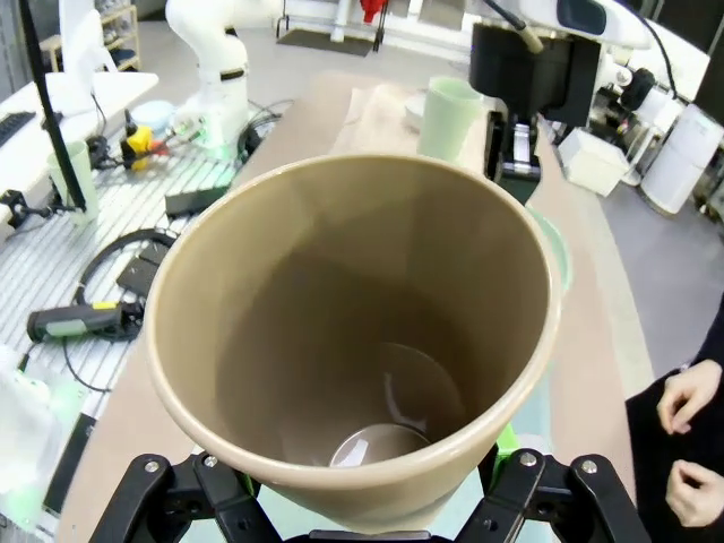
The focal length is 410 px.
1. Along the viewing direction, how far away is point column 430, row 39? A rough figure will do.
~359 cm
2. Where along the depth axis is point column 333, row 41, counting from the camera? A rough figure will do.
~358 cm
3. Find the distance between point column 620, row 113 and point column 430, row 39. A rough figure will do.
~207 cm
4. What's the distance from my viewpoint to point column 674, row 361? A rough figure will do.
~161 cm
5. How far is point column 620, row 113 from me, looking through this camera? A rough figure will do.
~243 cm
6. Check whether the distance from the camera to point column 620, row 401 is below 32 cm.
no
